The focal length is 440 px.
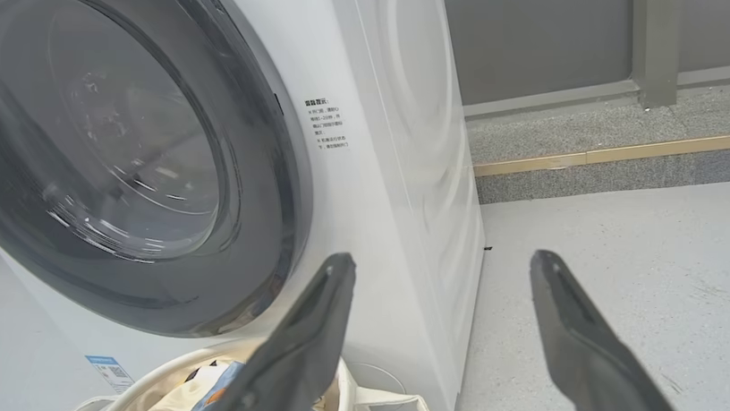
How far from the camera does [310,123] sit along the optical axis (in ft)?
1.376

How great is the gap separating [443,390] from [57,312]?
592 mm

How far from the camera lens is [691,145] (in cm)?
89.1

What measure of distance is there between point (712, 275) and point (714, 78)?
28.06 inches

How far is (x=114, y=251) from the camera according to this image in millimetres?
619

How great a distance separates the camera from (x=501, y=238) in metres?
0.974

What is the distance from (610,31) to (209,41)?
3.824 ft

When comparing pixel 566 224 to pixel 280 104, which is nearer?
pixel 280 104

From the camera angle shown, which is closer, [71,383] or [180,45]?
[180,45]

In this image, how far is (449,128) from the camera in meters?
0.687

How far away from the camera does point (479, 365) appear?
2.266 ft

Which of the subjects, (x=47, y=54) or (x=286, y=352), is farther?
(x=47, y=54)

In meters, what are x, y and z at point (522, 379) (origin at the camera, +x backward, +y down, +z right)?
(-0.642, 0.264, 0.235)

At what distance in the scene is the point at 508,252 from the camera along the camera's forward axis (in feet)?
3.030

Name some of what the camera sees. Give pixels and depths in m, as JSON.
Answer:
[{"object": "tan strip", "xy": [723, 143], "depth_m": 0.865}]

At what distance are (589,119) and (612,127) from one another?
8.3 centimetres

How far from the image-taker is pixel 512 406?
0.610 m

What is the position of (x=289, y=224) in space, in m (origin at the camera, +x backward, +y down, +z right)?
(-0.447, 0.018, -0.072)
